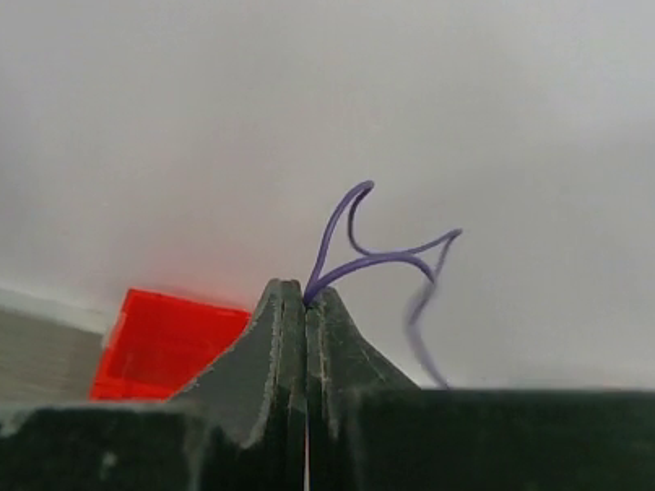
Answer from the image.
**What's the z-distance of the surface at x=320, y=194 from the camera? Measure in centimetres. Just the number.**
59.9

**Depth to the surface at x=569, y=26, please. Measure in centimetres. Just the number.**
46.3

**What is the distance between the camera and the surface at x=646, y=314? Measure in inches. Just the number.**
26.6

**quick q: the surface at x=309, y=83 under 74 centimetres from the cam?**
Yep.

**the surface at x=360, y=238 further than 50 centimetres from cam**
Yep.

